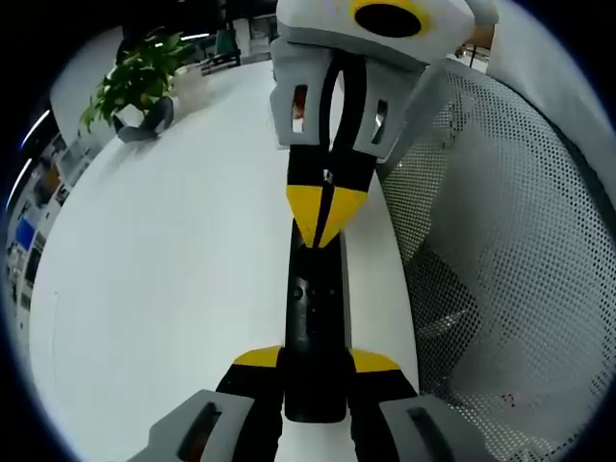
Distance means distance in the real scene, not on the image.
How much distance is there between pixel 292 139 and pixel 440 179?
0.534ft

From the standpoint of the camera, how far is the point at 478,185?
5.39 inches

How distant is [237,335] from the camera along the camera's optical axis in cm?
13.2

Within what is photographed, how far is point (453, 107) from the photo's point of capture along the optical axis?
0.456 feet

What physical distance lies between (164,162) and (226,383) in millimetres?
363

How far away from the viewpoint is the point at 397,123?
3.79 inches

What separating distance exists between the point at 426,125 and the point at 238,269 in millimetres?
247

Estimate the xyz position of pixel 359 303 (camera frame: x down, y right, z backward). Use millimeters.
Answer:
(42, 30, -145)

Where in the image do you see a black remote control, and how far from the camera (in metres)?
[315,327], 0.117 metres

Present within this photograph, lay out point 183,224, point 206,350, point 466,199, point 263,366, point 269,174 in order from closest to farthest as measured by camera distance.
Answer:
1. point 263,366
2. point 206,350
3. point 466,199
4. point 183,224
5. point 269,174

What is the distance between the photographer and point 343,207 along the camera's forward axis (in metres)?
0.123

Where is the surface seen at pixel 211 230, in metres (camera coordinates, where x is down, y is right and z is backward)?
(-0.017, -0.105, -0.179)

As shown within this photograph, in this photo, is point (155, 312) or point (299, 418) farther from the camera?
point (155, 312)

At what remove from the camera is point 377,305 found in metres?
0.144

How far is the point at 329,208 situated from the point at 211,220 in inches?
5.16

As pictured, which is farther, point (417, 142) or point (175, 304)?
point (417, 142)

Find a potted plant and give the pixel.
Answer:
[130,72]

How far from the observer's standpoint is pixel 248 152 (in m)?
0.243

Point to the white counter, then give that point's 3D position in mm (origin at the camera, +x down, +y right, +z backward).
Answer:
(164, 260), at (13, -156, -163)

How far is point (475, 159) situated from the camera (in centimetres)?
13.4
